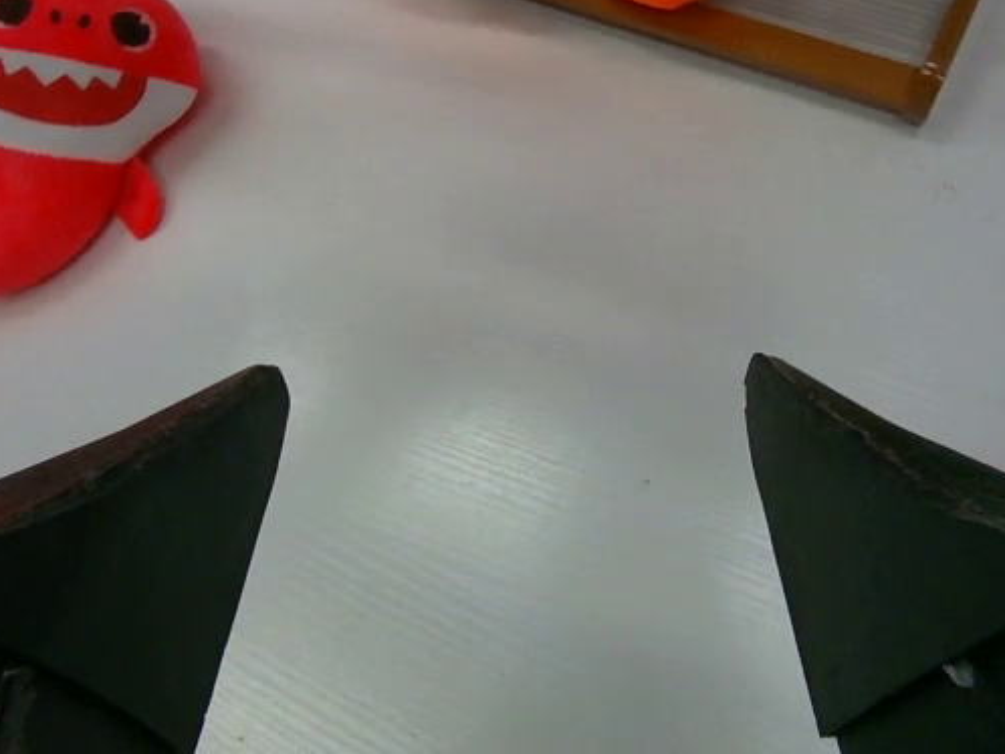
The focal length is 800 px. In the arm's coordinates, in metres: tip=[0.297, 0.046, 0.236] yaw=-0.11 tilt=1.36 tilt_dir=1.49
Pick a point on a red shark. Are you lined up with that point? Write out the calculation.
Red shark: at (67, 63)
Spot straight below the gripper: (621, 551)
Offset right in the picture ≈ -0.260 m
Offset up in the picture ≈ 0.235 m
Picture right, in the arm's axes = (cos(yaw), sin(yaw)) = (cos(-0.11), sin(-0.11)) = (0.994, -0.110)
Picture up, in the arm's axes = (-sin(yaw), cos(yaw)) = (0.110, 0.994)
Move = offset right · picture right + offset up · picture up = -0.260 · (0.994, -0.110) + 0.235 · (0.110, 0.994) = (-0.233, 0.262) m
New position = tip + move = (0.297, 0.046) + (-0.233, 0.262) = (0.064, 0.308) m
Length of the move = √((-0.233)² + 0.262²) = 0.351 m
Lined up (within 0.02 m)? 0.351 ≥ 0.02, so no
